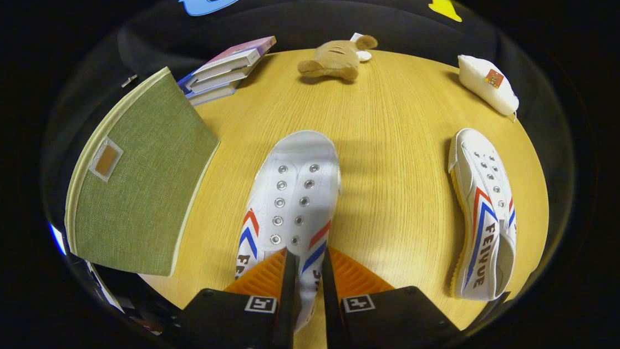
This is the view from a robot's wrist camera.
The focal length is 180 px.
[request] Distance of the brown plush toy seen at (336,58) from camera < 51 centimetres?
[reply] yes
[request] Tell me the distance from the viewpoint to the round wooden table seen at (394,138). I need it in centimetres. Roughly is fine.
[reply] 23 centimetres
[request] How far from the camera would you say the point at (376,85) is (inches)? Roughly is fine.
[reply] 12 inches
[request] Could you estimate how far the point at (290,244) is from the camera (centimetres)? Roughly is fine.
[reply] 14 centimetres
